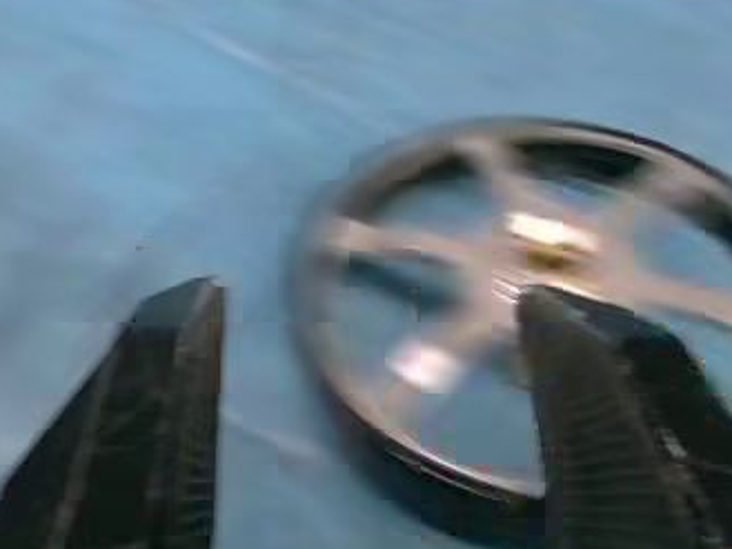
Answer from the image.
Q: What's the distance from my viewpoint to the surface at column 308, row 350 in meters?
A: about 0.166m
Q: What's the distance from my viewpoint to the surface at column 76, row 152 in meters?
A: about 0.180m
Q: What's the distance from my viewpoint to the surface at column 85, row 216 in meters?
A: about 0.174m
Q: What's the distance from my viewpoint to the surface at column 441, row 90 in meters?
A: about 0.201m
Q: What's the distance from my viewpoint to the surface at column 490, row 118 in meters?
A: about 0.196m
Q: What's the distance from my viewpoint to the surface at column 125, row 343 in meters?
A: about 0.079m
